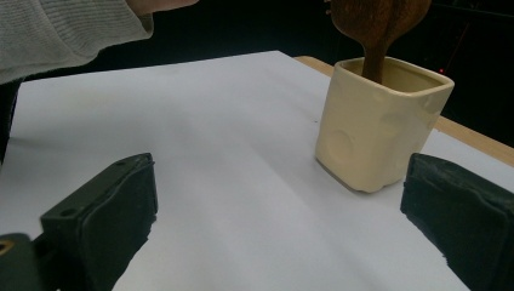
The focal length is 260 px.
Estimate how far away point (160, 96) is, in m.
0.407
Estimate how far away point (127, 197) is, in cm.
7.2
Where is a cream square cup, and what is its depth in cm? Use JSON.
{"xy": [378, 118], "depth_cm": 21.0}
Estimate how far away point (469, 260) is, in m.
0.066
